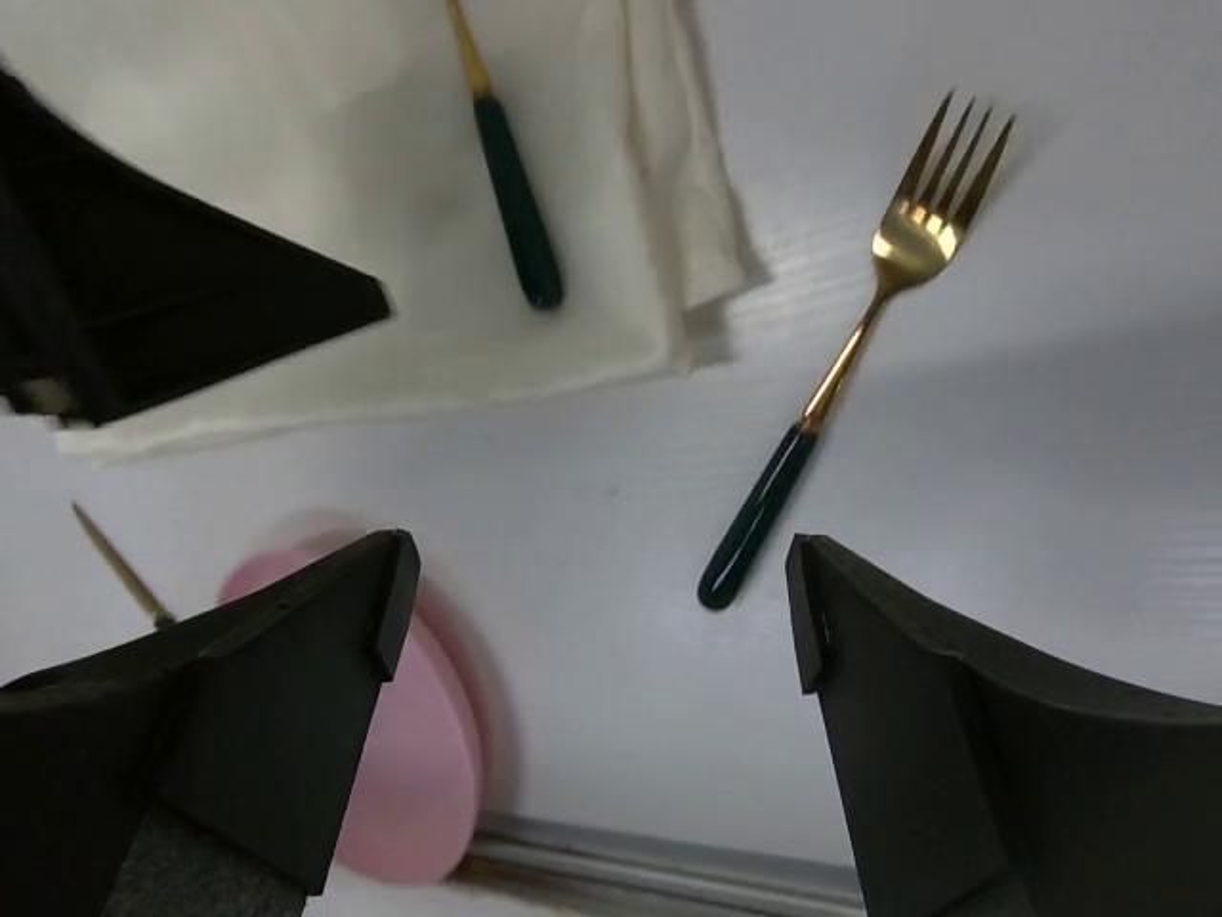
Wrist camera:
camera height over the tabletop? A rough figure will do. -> Approximately 0.25 m.
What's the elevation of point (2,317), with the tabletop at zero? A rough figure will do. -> Approximately 0.17 m.
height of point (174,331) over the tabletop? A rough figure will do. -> Approximately 0.14 m.
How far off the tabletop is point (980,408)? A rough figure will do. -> Approximately 0.00 m.
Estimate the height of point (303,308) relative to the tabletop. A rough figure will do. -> Approximately 0.10 m.
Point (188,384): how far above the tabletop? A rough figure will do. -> Approximately 0.14 m.
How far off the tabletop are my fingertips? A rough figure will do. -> Approximately 0.13 m.
